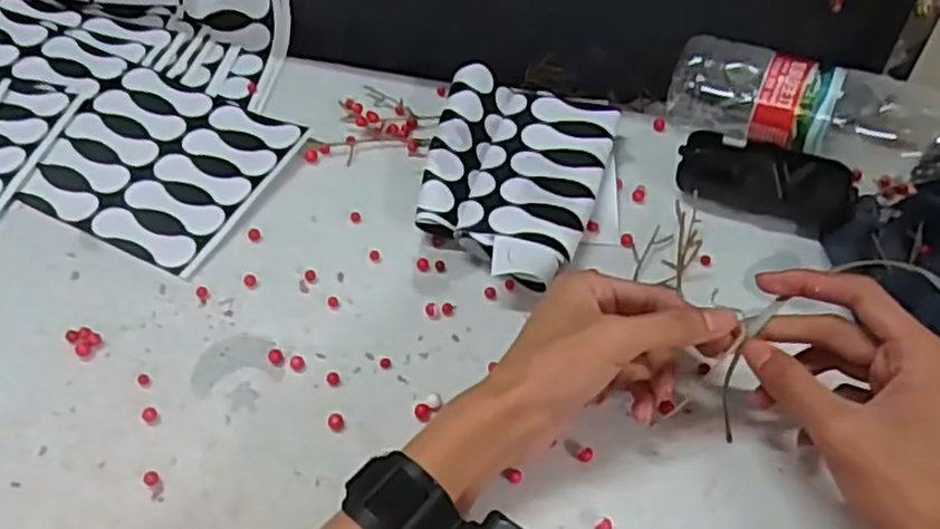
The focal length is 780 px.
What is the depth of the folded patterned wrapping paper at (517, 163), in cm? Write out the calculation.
Edge pixels: (553, 95), (491, 275)
True size ≈ 12.7 cm
Size in pixels = sqrt((553 - 491)^2 + (275 - 95)^2) = 190 px
Depth = focal length * true size / size in pixels = 780 * 12.7 / 190 = 52.1 cm
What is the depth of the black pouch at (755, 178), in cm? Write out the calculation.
Edge pixels: (679, 161), (853, 206)
True size ≈ 12.1 cm
Size in pixels = sqrt((853 - 679)^2 + (206 - 161)^2) = 180 px
Depth = focal length * true size / size in pixels = 780 * 12.1 / 180 = 52.4 cm
